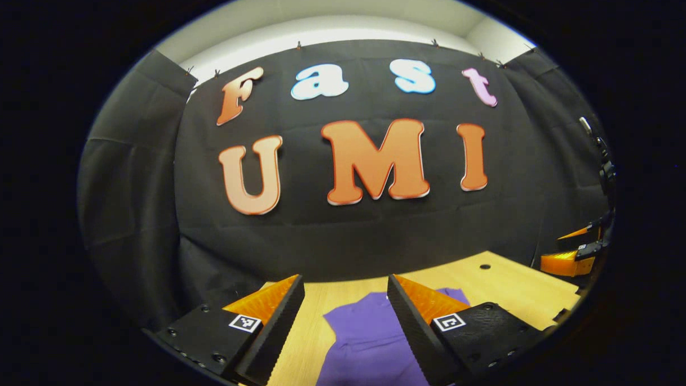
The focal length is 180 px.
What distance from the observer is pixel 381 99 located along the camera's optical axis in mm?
598

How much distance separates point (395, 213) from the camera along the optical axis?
65.3cm

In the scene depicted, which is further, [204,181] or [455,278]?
[204,181]

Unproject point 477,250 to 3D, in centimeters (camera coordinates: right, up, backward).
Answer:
(66.4, -31.2, -66.2)

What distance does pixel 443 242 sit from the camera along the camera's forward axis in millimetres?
662

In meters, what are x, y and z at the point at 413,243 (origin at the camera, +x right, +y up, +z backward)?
(0.287, -0.233, -0.669)

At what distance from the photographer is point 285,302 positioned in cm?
8.7

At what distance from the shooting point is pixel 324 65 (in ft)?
1.975

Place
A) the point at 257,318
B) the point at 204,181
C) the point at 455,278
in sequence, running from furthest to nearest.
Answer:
the point at 204,181
the point at 455,278
the point at 257,318

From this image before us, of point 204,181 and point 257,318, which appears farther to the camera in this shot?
point 204,181

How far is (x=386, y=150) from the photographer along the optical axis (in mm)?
618

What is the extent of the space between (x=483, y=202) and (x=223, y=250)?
125.4 centimetres

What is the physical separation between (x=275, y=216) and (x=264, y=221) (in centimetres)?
6.2

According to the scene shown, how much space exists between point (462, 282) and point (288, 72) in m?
1.231

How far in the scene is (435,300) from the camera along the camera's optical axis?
8.3 cm

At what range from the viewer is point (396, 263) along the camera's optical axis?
69.1 cm

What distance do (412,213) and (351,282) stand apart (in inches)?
16.49

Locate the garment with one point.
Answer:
[374,349]
